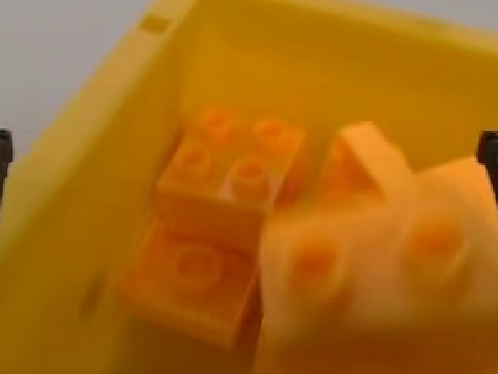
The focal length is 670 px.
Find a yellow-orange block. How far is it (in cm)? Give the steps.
Location: (192, 287)
Endpoints: (136, 264), (251, 307)
Size in the image = √((251 - 136)² + (307 - 264)²) = 123 px
Actual size ≈ 3.2 cm
Distance = focal length · actual size / size in the image = 670 · 3.2 / 123 = 17.4 cm
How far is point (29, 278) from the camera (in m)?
0.13
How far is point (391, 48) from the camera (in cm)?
17.0
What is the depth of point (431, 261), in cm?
11.8
